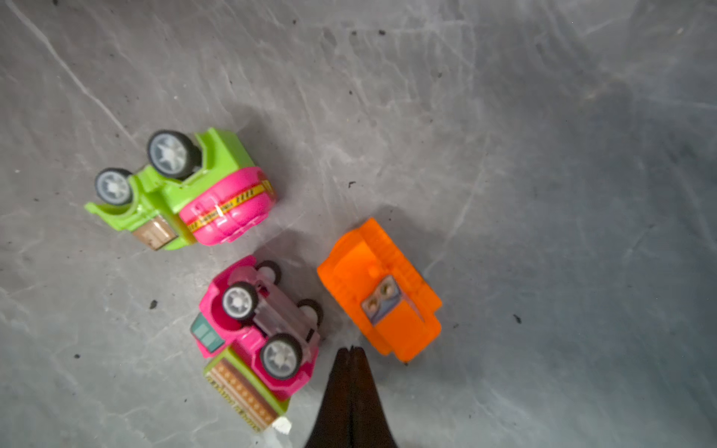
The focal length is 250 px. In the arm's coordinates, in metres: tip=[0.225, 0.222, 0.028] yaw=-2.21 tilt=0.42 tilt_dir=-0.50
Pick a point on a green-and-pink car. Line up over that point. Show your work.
Green-and-pink car: at (182, 194)
Going straight down, the gripper lands at: (349, 339)
Error right in the image: about -0.053 m
Error up in the image: about 0.058 m
Image right, in the arm's axes = (cos(yaw), sin(yaw)) = (cos(-2.21), sin(-2.21)) = (-0.597, -0.803)
Image up, in the arm's axes = (-sin(yaw), cos(yaw)) = (0.803, -0.597)
Move = error right * image right + error up * image up = -0.053 * (-0.597, -0.803) + 0.058 * (0.803, -0.597) = (0.078, 0.008) m
Goal = tip + move = (0.225, 0.222) + (0.078, 0.008) = (0.303, 0.230) m
Distance to move = sqrt(0.078^2 + 0.008^2) = 0.078 m
Lined up to begin with (within 0.02 m)? 0.078 >= 0.02, so no
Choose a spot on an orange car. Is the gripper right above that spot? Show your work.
Orange car: at (382, 290)
Going straight down, the gripper lands at: (349, 339)
Error right in the image: about 0.012 m
Error up in the image: about 0.030 m
Image right, in the arm's axes = (cos(yaw), sin(yaw)) = (cos(-2.21), sin(-2.21)) = (-0.597, -0.803)
Image up, in the arm's axes = (-sin(yaw), cos(yaw)) = (0.803, -0.597)
Move = error right * image right + error up * image up = 0.012 * (-0.597, -0.803) + 0.030 * (0.803, -0.597) = (0.017, -0.028) m
Goal = tip + move = (0.225, 0.222) + (0.017, -0.028) = (0.242, 0.194) m
Distance to move = sqrt(0.017^2 + (-0.028)^2) = 0.033 m
Lined up (within 0.02 m)? 0.033 >= 0.02, so no
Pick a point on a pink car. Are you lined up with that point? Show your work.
Pink car: at (260, 322)
Going straight down, the gripper lands at: (349, 339)
Error right in the image: about -0.028 m
Error up in the image: about 0.019 m
Image right, in the arm's axes = (cos(yaw), sin(yaw)) = (cos(-2.21), sin(-2.21)) = (-0.597, -0.803)
Image up, in the arm's axes = (-sin(yaw), cos(yaw)) = (0.803, -0.597)
Move = error right * image right + error up * image up = -0.028 * (-0.597, -0.803) + 0.019 * (0.803, -0.597) = (0.032, 0.011) m
Goal = tip + move = (0.225, 0.222) + (0.032, 0.011) = (0.257, 0.233) m
Distance to move = sqrt(0.032^2 + 0.011^2) = 0.034 m
Lined up (within 0.02 m)? 0.034 >= 0.02, so no
